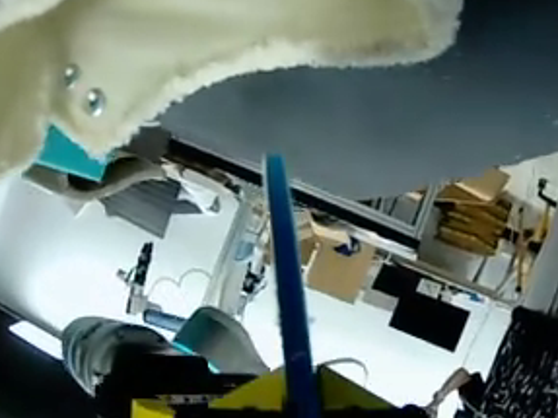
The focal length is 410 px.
The depth of pixel <127, 160> is 2.3 meters.
Measured from the camera, pixel <41, 387> is 3.0 meters away.
Comparing how far pixel <207, 123> and pixel <234, 226> are from the camera, the nearer is pixel <207, 123>.
The camera's distance to pixel <434, 142> comes out to 0.3 meters.
